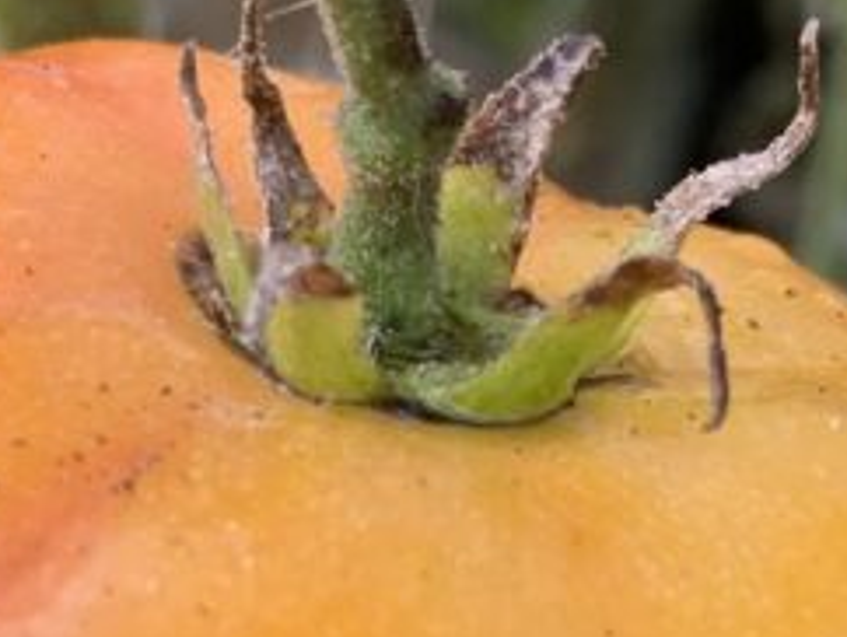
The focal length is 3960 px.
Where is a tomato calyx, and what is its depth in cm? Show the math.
Pixel: (474, 250)
Edge pixels: (180, 257), (803, 152)
Apparent size = √((803 - 180)² + (257 - 152)²) = 632 px
Actual size ≈ 3.1 cm
Distance = focal length · actual size / apparent size = 3960 · 3.1 / 632 = 19.4 cm
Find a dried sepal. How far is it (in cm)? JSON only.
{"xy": [278, 138], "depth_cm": 19.5}
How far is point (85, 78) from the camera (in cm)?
21.2
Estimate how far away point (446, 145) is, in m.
0.194
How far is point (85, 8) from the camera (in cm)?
23.0
